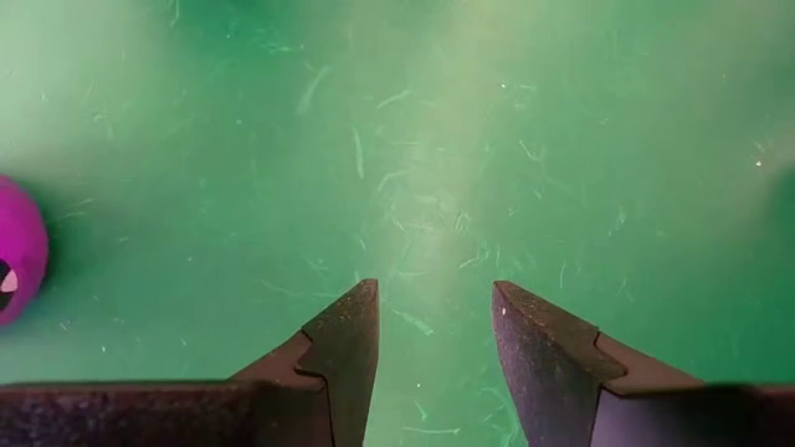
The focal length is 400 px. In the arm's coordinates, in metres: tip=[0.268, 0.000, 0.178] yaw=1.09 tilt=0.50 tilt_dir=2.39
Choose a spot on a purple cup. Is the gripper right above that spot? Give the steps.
Purple cup: pixel (22, 234)
Going straight down, the gripper lands at: (379, 288)
Error right in the picture ~ -0.204 m
Error up in the picture ~ 0.032 m
Picture right, in the arm's axes = (cos(yaw), sin(yaw)) = (cos(1.09), sin(1.09)) = (0.462, 0.887)
Picture up, in the arm's axes = (-sin(yaw), cos(yaw)) = (-0.887, 0.462)
Move = error right * picture right + error up * picture up = -0.204 * (0.462, 0.887) + 0.032 * (-0.887, 0.462) = (-0.123, -0.166) m
Target = tip + move = (0.268, 0.000) + (-0.123, -0.166) = (0.145, -0.166) m
Length of the move = sqrt((-0.123)**2 + (-0.166)**2) = 0.207 m
Lined up (within 0.02 m)? 0.207 >= 0.02, so no
